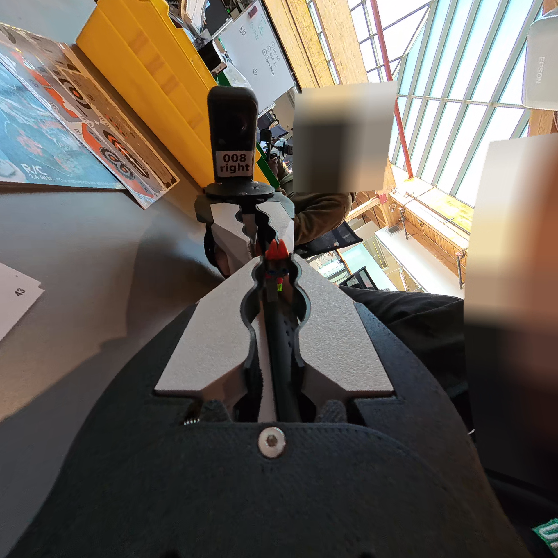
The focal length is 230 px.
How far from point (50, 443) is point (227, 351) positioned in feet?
0.32

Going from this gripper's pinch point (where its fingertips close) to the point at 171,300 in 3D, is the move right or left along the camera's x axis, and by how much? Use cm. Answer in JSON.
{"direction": "left", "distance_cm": 9.5}

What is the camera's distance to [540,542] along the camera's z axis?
0.20 m

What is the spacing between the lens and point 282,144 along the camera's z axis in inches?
81.99

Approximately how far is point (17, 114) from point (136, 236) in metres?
0.10

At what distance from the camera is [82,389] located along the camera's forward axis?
120 mm

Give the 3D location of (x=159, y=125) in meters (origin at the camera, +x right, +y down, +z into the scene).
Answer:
(-0.173, -0.222, 0.339)

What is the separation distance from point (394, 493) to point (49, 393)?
0.14 metres

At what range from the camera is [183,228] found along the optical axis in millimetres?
288

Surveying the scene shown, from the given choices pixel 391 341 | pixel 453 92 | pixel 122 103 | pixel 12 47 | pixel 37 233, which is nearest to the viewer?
pixel 391 341

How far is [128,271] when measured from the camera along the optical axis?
18.3 cm

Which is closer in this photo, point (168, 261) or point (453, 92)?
point (168, 261)

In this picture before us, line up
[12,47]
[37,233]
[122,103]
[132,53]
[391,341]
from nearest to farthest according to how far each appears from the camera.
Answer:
[391,341] → [37,233] → [12,47] → [132,53] → [122,103]

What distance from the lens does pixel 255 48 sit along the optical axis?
106.07 inches

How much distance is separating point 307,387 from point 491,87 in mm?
6530

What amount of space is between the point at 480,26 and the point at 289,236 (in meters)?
6.58

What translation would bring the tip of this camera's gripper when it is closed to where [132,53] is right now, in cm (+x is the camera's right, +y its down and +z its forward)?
(-17.8, -26.1, 13.3)

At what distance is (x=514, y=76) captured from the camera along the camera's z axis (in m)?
3.71

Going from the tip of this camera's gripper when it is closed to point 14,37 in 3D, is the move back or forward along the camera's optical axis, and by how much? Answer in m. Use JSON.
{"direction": "forward", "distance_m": 0.043}

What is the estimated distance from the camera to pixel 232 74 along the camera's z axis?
4.410 ft

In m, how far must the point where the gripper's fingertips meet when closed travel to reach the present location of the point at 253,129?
0.15

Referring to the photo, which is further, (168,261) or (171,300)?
(168,261)

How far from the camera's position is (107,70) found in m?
0.29

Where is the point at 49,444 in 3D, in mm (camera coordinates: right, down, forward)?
(-98, 71, 100)

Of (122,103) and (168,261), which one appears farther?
(122,103)

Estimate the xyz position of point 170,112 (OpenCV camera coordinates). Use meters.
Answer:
(-0.152, -0.233, 0.328)

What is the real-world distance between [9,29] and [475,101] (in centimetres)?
658.6
